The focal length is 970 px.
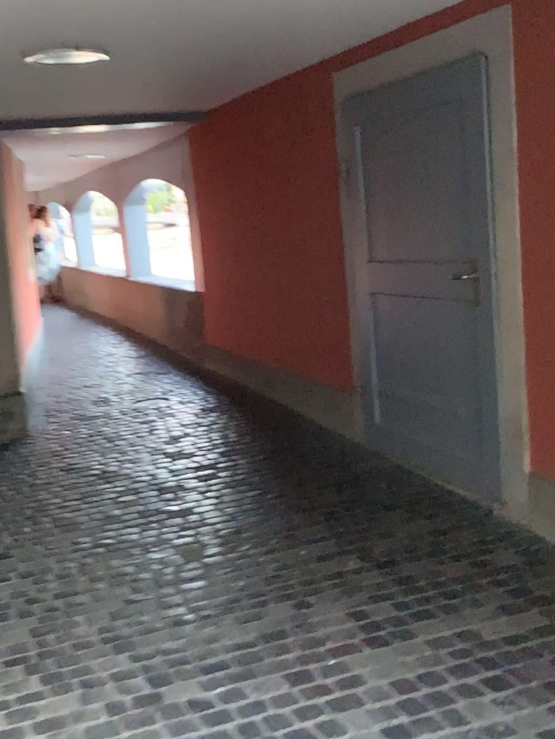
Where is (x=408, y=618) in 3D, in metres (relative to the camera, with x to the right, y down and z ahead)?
(0.43, 0.82, 3.24)

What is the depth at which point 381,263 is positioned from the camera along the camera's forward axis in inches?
194

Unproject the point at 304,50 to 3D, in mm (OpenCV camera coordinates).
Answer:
(131, -1567, 4697)

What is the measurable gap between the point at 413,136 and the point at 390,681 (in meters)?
2.56

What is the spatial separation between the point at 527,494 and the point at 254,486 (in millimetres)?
1335

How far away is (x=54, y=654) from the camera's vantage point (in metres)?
3.15

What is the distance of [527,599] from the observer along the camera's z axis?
3.31 meters

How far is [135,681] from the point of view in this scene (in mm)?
2945

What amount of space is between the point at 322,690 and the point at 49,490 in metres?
2.43

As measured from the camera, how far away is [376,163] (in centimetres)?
483

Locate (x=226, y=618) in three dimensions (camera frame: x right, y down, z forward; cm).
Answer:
(-17, 85, 333)

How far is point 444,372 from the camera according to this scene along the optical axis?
4473mm

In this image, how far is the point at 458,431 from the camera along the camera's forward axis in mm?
4436

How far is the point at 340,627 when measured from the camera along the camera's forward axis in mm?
3214

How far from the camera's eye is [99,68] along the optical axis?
15.0 feet
